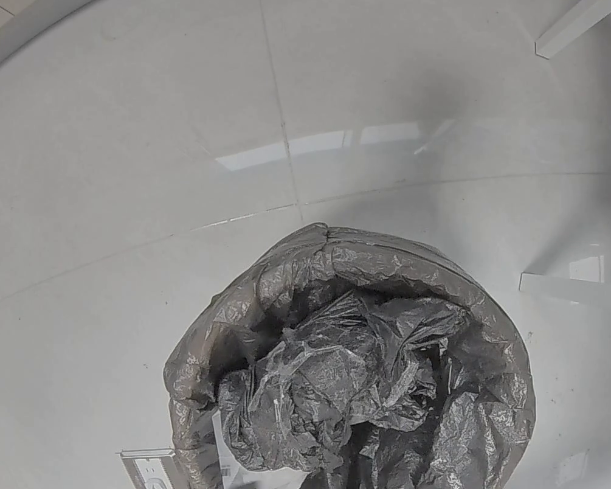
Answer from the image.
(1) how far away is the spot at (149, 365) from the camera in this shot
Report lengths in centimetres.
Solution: Roughly 42.1 centimetres.
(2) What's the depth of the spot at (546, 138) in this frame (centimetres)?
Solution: 39.3 centimetres.
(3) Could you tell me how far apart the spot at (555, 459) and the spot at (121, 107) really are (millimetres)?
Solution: Just about 927 millimetres.
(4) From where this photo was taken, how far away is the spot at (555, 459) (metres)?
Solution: The camera is 0.366 metres from the spot at (555, 459).
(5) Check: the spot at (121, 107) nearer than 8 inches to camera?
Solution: No.
